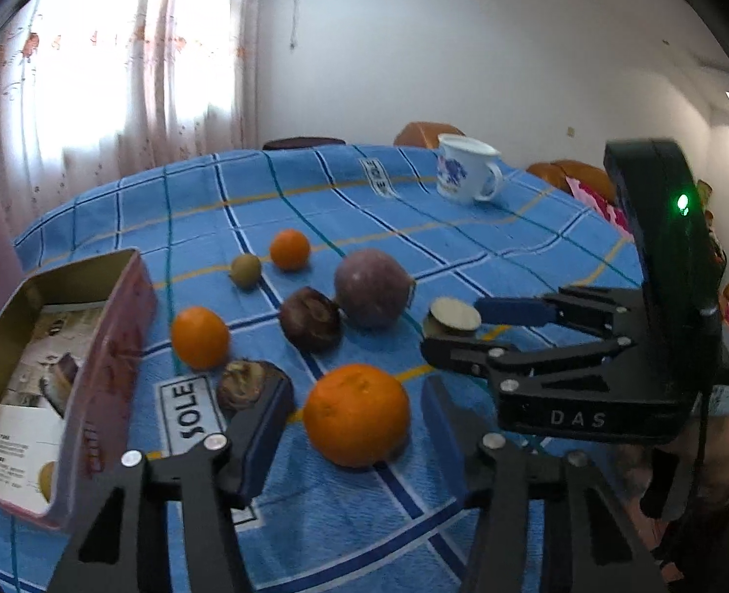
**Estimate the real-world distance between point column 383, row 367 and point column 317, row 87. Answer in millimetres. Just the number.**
2576

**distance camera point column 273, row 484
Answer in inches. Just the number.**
4.3

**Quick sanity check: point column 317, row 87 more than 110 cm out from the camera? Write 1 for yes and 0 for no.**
1

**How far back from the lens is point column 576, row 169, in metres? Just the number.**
2.043

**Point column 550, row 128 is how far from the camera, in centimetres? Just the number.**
206.2

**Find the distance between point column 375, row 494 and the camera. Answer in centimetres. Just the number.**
10.9

